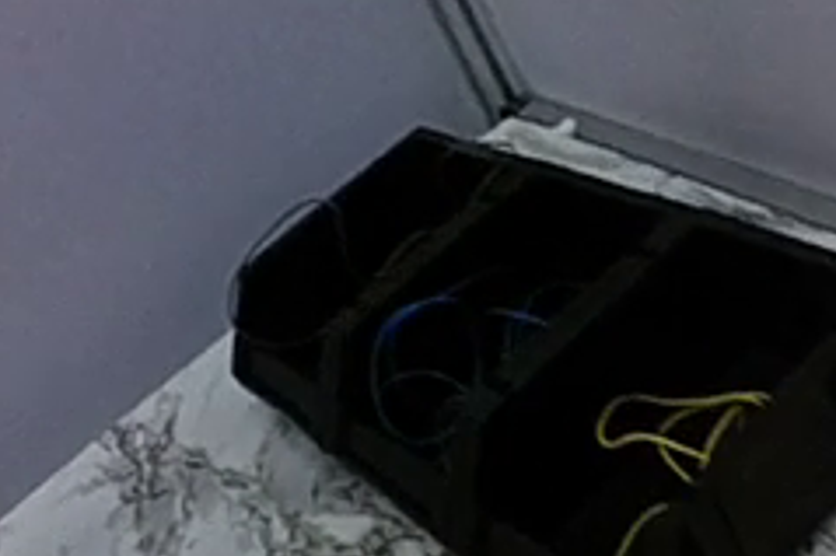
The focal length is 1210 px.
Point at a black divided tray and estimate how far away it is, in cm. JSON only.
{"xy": [449, 316], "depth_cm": 61.1}
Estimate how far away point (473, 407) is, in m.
0.494
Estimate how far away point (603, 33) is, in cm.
74.9
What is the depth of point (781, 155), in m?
0.676
